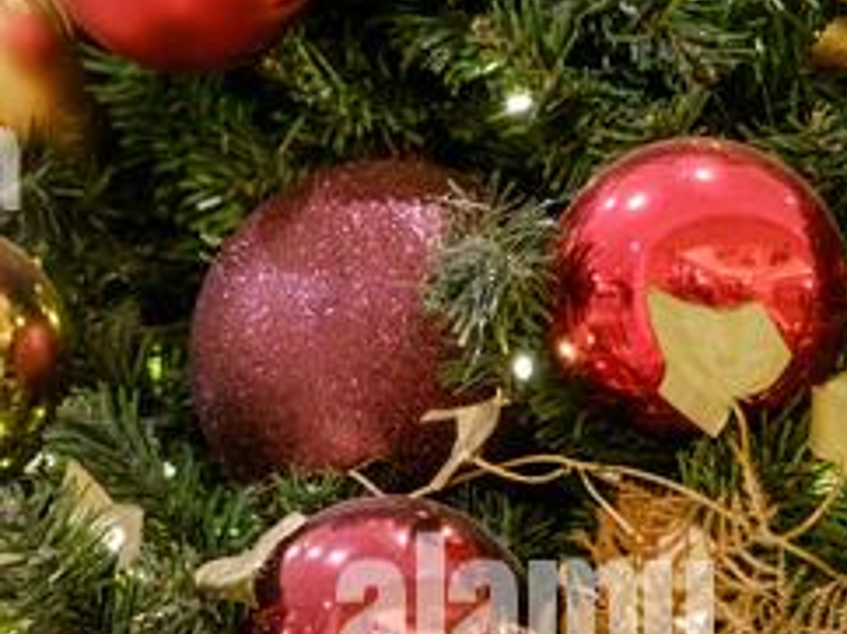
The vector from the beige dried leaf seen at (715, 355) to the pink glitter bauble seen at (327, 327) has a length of 5.2 inches.
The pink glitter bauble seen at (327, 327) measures 2.7 inches across.
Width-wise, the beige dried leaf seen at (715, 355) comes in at 1.4 inches.
